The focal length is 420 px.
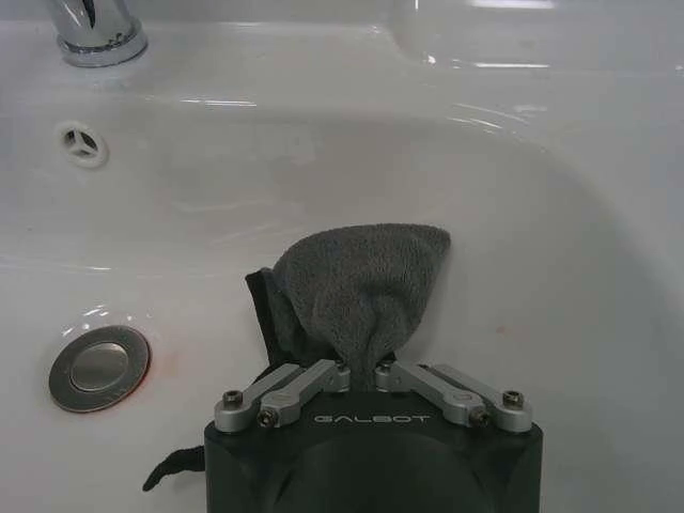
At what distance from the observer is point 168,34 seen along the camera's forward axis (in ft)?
0.78

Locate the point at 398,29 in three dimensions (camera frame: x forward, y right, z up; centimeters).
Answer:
(23.0, 3.5, 13.0)

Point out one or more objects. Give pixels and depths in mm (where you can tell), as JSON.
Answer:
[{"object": "dark grey towel", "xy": [358, 288]}, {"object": "drain", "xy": [99, 368], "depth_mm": 261}]

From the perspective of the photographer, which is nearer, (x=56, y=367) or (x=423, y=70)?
(x=423, y=70)

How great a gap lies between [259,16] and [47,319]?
0.789ft

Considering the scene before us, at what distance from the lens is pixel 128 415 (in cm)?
24.5

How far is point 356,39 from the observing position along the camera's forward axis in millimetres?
231

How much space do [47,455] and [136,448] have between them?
5.2 centimetres

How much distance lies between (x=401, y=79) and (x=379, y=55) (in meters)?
0.02

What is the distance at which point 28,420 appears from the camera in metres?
0.25

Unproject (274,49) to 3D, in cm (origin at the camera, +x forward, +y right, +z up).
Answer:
(23.0, -3.5, 11.8)

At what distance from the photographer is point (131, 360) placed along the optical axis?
0.26 m

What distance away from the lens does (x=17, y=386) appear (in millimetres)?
258

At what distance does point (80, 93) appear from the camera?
0.733ft

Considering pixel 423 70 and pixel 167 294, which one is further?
pixel 167 294

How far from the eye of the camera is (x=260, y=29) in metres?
0.24

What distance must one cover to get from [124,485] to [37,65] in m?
0.24
